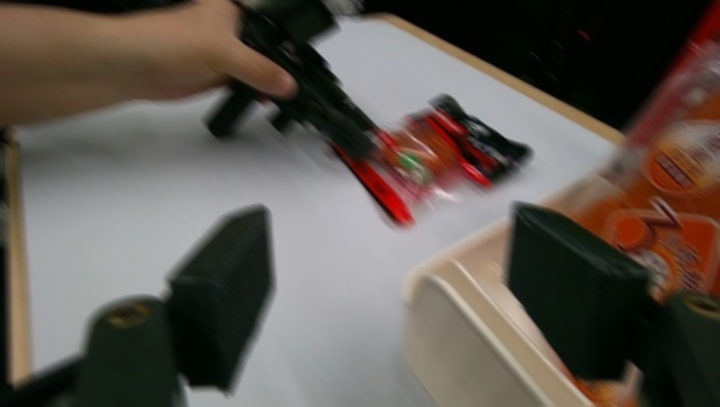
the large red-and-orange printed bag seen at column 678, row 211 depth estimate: 16 centimeters
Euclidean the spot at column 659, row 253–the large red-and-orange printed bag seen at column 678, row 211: 2 centimeters
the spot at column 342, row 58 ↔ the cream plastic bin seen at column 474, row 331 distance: 44 centimeters
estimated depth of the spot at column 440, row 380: 16 centimeters
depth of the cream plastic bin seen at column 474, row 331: 13 centimeters
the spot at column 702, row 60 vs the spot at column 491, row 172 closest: the spot at column 702, row 60
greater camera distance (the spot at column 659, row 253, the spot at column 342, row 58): the spot at column 342, row 58
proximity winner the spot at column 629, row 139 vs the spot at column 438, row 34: the spot at column 629, row 139
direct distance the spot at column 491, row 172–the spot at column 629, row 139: 11 centimeters
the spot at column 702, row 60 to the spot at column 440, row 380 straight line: 20 centimeters
